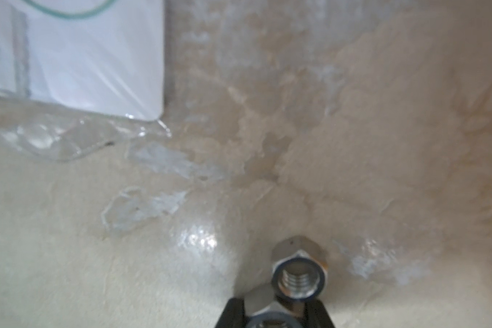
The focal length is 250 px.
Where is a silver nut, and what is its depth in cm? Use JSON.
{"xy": [299, 262], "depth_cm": 8.4}
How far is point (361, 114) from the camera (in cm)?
7.4
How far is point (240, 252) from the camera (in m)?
0.09
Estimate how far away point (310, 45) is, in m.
0.07
